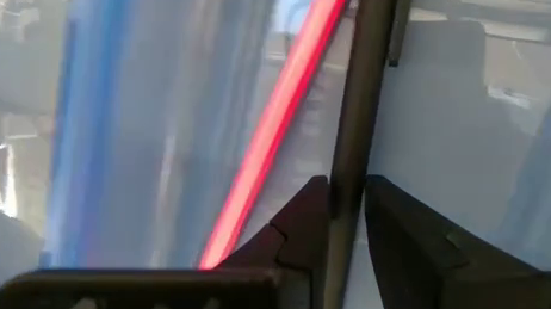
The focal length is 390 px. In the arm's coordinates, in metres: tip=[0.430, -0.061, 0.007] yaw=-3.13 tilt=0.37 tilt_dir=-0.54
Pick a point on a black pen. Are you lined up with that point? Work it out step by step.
Black pen: at (353, 86)
Going straight down, the gripper lands at: (345, 189)
Gap right in the picture ≈ 0.002 m
Gap up in the picture ≈ 0.029 m
Picture right, in the arm's axes = (cos(yaw), sin(yaw)) = (cos(-3.13), sin(-3.13)) = (-1.000, -0.012)
Picture up, in the arm's axes = (-sin(yaw), cos(yaw)) = (0.012, -1.000)
Move = gap right × picture right + gap up × picture up = 0.002 × (-1.000, -0.012) + 0.029 × (0.012, -1.000) = (-0.002, -0.029) m
Goal = tip + move = (0.430, -0.061) + (-0.002, -0.029) = (0.428, -0.090) m
Length of the move = √((-0.002)² + (-0.029)²) = 0.029 m
Lined up (within 0.02 m)? 0.029 ≥ 0.02, so no
